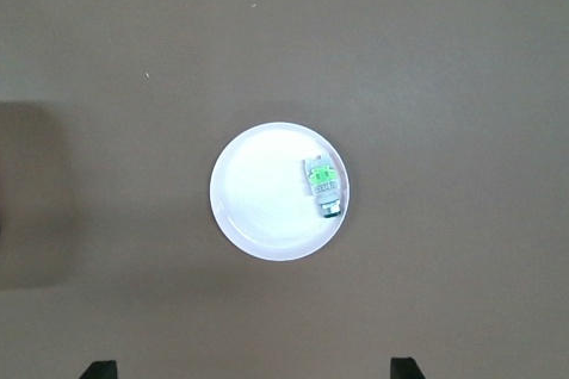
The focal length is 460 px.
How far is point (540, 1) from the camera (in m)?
0.597
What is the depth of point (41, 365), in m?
0.656
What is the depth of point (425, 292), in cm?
64.1
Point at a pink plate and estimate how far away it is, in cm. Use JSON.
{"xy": [280, 191], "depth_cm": 62.1}
